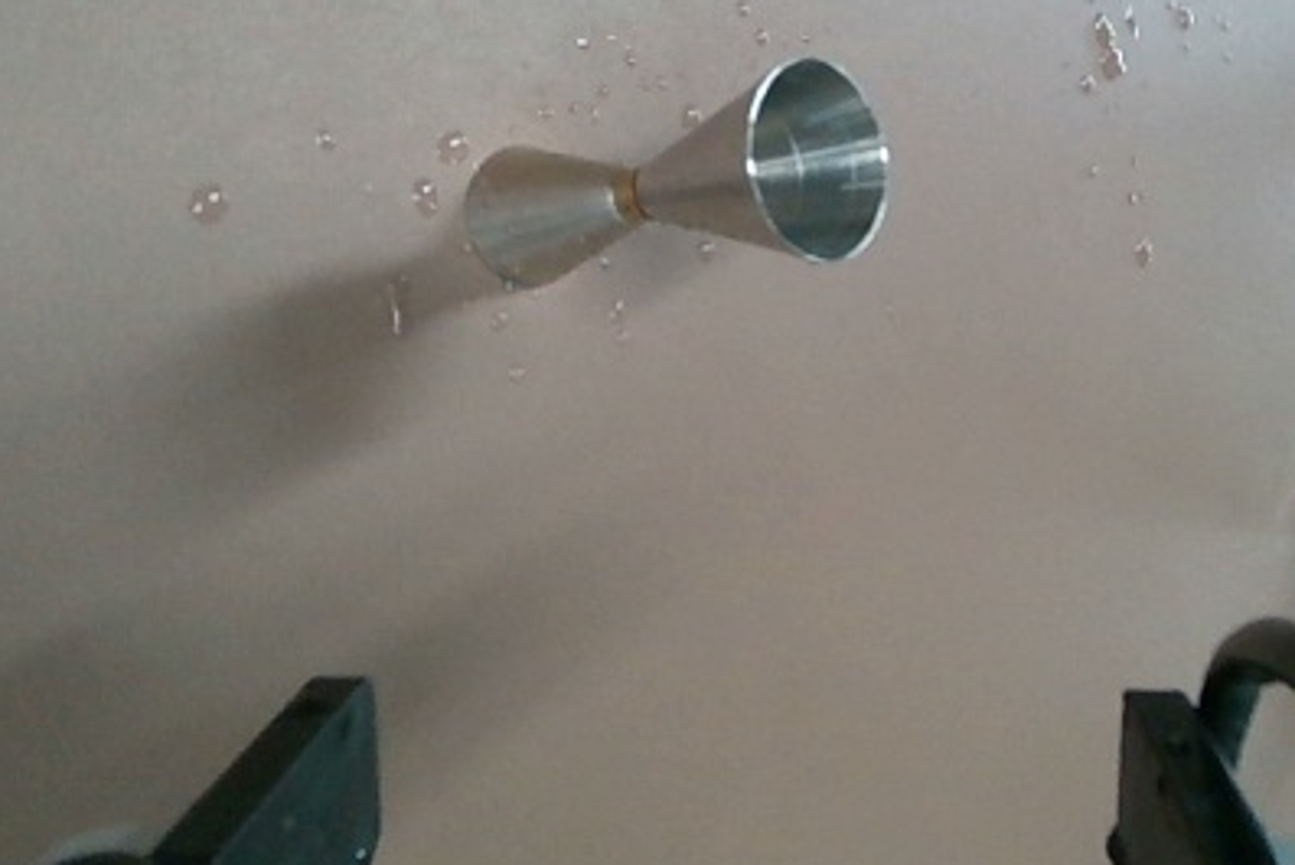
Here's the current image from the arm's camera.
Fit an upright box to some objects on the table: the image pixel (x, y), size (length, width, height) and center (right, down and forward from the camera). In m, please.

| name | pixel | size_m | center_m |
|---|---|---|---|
| metal double jigger | [797, 161] | [0.046, 0.045, 0.116] | [0.003, -0.064, 0.329] |

